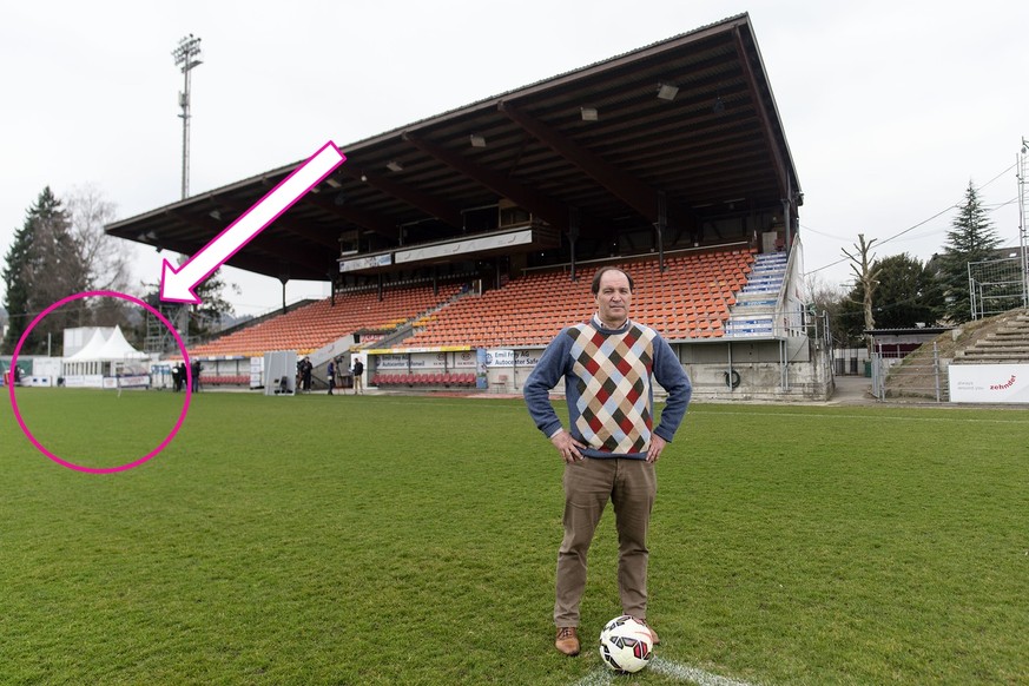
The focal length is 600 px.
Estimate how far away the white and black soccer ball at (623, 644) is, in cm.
283.6
